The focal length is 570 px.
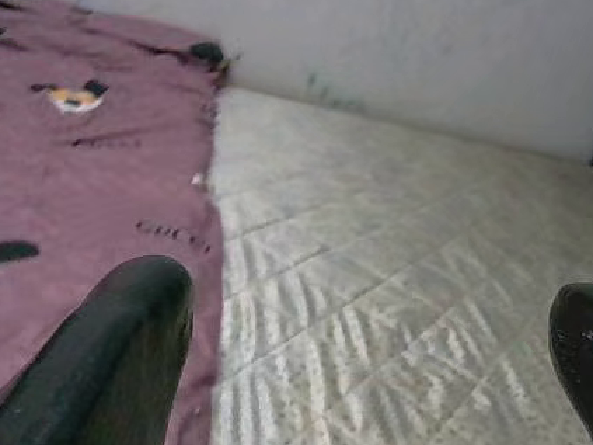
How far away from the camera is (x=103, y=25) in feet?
4.038

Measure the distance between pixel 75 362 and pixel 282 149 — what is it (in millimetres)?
1073

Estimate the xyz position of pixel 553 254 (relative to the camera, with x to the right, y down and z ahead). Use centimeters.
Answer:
(48.1, 6.0, 103.8)

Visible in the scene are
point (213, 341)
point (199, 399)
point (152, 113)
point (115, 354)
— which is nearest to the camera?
point (115, 354)

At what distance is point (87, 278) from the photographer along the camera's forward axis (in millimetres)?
637

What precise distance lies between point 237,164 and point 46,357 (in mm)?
961

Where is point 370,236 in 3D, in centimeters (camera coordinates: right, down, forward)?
(12.0, 2.4, 91.6)

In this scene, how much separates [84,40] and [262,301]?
75.4cm

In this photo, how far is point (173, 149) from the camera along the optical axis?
36.80 inches

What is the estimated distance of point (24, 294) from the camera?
0.599 metres

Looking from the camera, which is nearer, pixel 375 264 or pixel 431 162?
pixel 375 264

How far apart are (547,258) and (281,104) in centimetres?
69.0

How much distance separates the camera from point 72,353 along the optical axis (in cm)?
6.9

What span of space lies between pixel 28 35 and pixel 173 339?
120.8cm

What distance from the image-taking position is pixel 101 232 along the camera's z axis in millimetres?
713

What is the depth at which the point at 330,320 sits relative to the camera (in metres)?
0.702

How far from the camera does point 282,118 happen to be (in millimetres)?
1278

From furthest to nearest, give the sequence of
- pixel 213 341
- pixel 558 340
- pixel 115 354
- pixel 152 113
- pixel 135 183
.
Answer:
pixel 152 113 → pixel 135 183 → pixel 213 341 → pixel 558 340 → pixel 115 354

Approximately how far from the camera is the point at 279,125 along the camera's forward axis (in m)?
1.242

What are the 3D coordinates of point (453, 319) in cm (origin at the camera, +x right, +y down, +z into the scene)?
(21.7, 13.4, 77.0)

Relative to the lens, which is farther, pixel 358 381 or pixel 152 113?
pixel 152 113

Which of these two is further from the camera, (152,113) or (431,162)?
(431,162)

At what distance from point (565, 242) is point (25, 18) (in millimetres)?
1138
